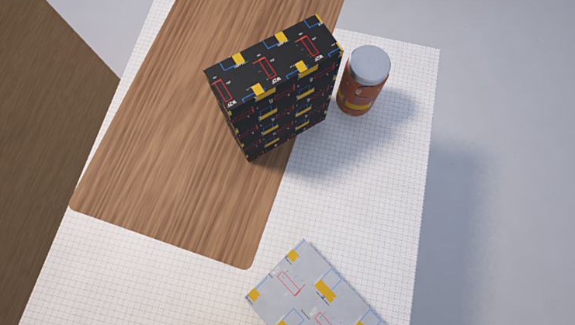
In this photo, of the jar at pixel (362, 79) and the box at pixel (277, 85), the one closer to the camera is the box.
From the box at pixel (277, 85) to the book at pixel (312, 301) it is 32 cm.
The actual distance between the spot at pixel (102, 167) and the jar at pixel (362, 79) is close to 45 cm.
Comparing how far the spot at pixel (102, 167) and the spot at pixel (505, 100) are from the camera, the farther is the spot at pixel (505, 100).
The Euclidean distance from the spot at pixel (505, 100) to the spot at pixel (161, 167) measures 128 cm.
The distance between the lens and the book at pixel (312, 301) is 50 cm.
Of the spot at pixel (161, 167) and the spot at pixel (375, 66), the one nearer the lens is the spot at pixel (375, 66).
The camera sees the spot at pixel (325, 252) at a depth of 54 cm.
